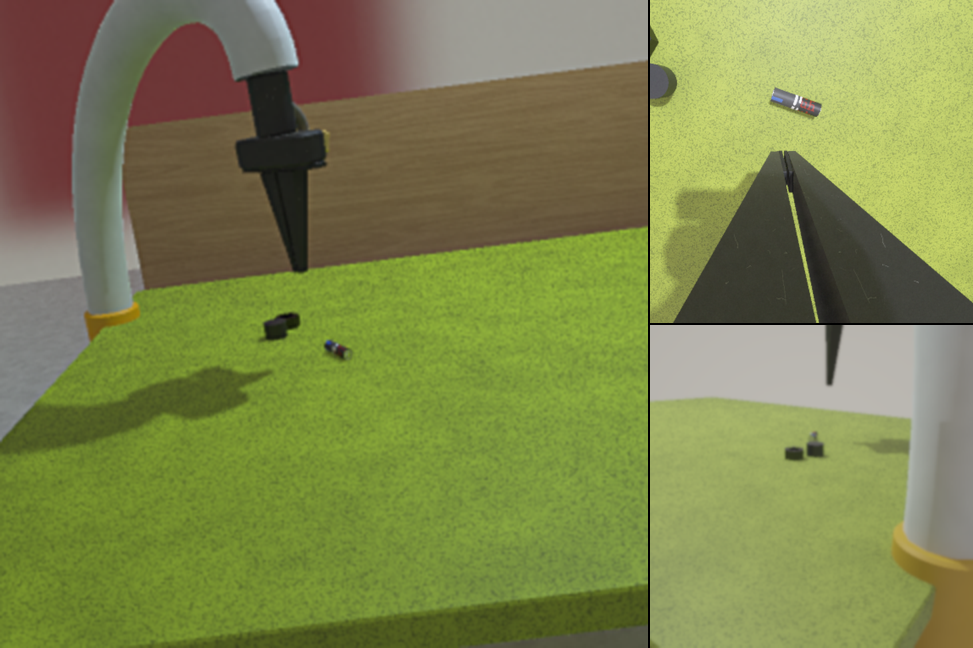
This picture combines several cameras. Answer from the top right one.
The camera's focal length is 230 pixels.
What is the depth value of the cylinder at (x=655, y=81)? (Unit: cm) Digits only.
18.5
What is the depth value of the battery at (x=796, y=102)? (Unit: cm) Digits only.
22.5
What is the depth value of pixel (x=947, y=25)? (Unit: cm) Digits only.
24.7
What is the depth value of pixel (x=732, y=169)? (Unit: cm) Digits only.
24.8
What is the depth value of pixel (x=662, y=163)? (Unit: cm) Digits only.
23.0
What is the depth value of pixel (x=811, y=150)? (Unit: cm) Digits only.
25.9
